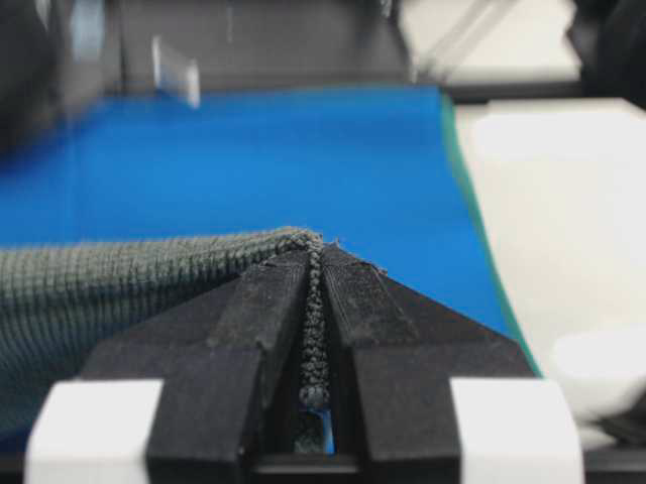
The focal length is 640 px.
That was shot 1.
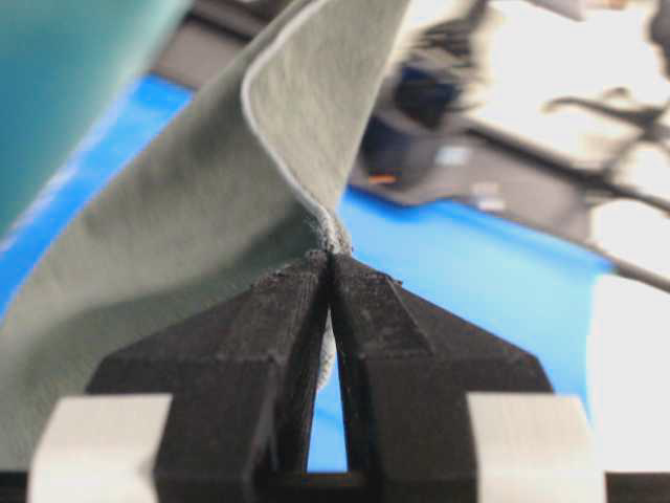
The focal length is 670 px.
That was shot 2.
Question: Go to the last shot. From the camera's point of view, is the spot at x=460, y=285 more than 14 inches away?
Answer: Yep.

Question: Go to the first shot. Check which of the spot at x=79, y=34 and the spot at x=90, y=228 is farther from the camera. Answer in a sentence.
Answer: From the camera's viewpoint, the farther of the spot at x=79, y=34 and the spot at x=90, y=228 is the spot at x=79, y=34.

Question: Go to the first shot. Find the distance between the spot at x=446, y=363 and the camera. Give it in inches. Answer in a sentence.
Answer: The spot at x=446, y=363 lies at roughly 3.0 inches from the camera.

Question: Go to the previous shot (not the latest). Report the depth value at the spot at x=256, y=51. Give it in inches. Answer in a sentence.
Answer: Measured from the camera, the spot at x=256, y=51 is 16.7 inches away.

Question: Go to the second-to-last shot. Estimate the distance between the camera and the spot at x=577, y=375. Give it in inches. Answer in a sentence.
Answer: The image puts the spot at x=577, y=375 at a depth of 13.6 inches.

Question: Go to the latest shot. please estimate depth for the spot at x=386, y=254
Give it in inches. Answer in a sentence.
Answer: Looking through the camera, the spot at x=386, y=254 is about 32.2 inches away.

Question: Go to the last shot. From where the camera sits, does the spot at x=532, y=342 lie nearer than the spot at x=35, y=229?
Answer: Nope.

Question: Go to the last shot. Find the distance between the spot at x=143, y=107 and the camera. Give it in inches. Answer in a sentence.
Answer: Relative to the camera, the spot at x=143, y=107 sits at a depth of 33.6 inches.

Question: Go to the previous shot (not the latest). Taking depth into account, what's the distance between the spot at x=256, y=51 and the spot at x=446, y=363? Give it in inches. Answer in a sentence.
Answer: The vector from the spot at x=256, y=51 to the spot at x=446, y=363 has a length of 14.9 inches.

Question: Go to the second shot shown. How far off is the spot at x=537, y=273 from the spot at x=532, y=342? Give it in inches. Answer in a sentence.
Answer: The spot at x=532, y=342 and the spot at x=537, y=273 sit about 4.5 inches from each other.

